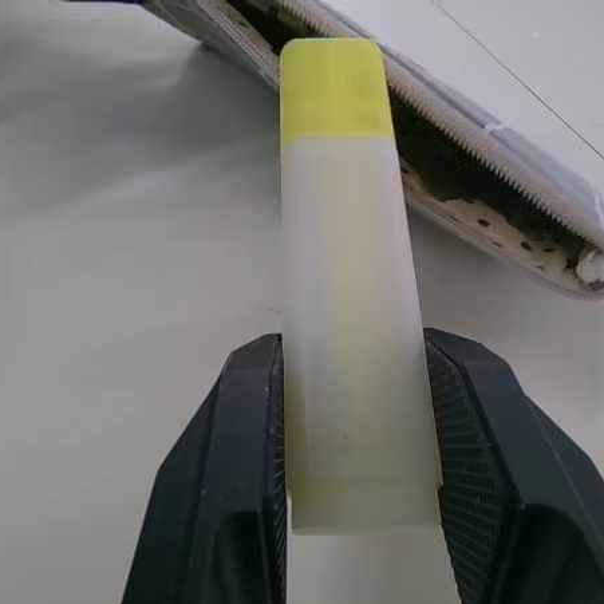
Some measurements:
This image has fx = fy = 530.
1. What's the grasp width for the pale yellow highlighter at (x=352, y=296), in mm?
23 mm
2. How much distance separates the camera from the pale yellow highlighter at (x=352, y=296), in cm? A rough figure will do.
9 cm
